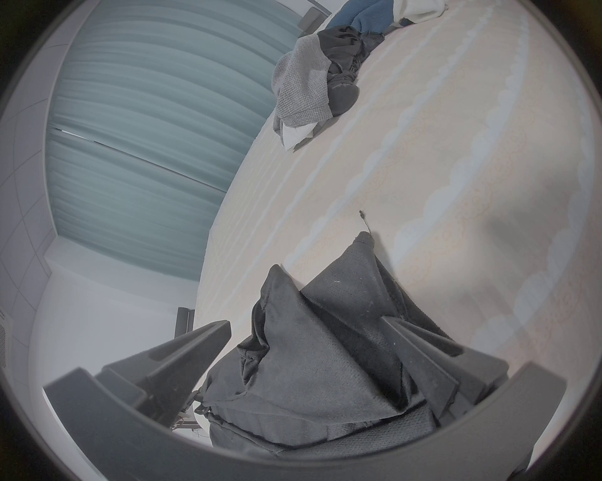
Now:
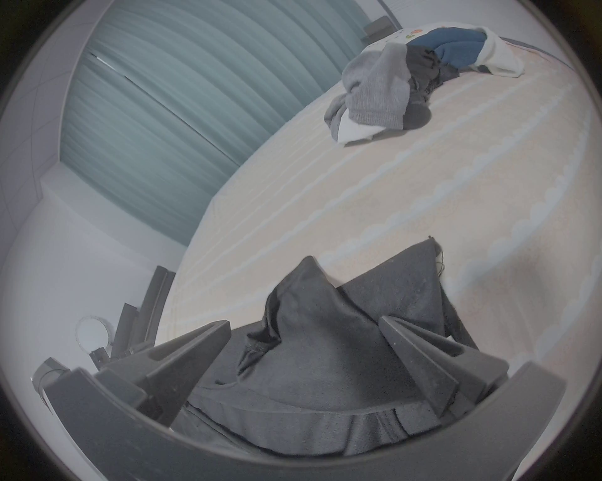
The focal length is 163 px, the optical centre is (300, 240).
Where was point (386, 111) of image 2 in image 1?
[309, 107]
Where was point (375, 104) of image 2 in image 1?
[297, 105]
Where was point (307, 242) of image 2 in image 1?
[276, 251]
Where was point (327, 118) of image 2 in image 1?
[276, 129]
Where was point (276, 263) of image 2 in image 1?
[258, 276]
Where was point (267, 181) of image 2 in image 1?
[245, 203]
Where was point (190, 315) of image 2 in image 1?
hidden
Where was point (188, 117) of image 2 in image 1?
[165, 163]
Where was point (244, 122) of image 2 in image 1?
[217, 152]
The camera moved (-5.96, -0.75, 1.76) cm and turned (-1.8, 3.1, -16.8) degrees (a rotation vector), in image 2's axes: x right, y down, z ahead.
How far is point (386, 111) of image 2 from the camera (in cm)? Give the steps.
Match in image 1: (309, 107)
Lens distortion: too large to triangulate
Depth ≈ 16.9 cm
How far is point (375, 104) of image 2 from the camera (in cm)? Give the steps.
Match in image 1: (297, 105)
Lens distortion: too large to triangulate
Depth ≈ 17.1 cm
